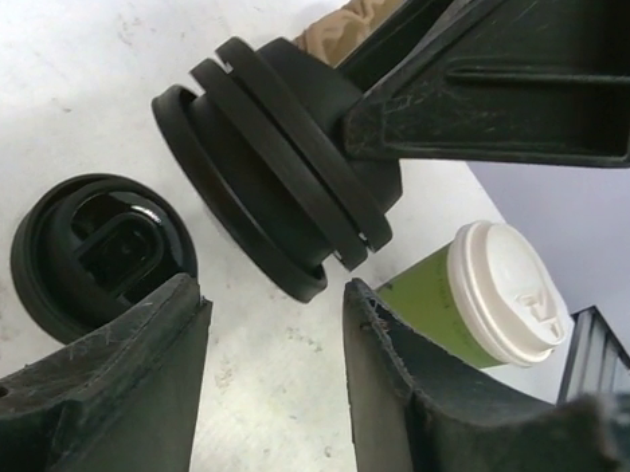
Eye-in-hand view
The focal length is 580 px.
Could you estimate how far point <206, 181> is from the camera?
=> 16.8 cm
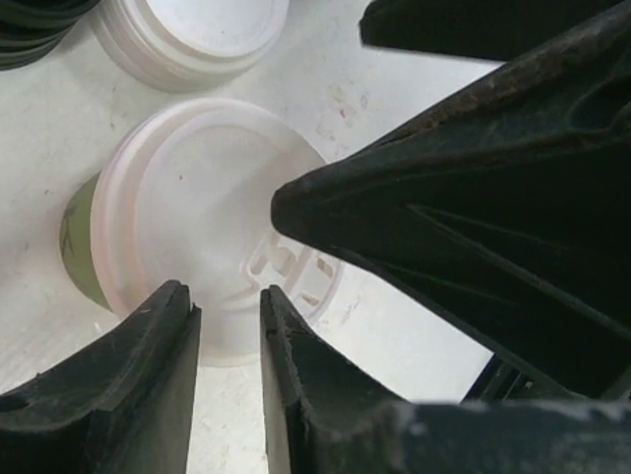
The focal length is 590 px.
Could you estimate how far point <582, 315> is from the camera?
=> 11.9 cm
